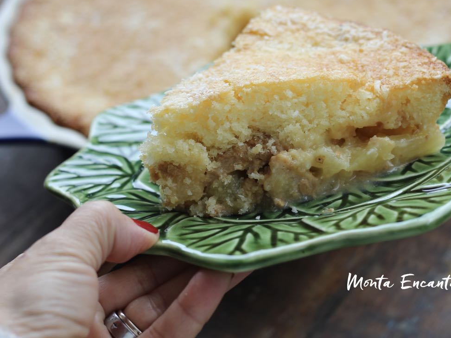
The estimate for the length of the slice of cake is 128 mm.
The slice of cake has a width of 77 mm.
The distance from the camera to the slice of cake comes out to 349 mm.
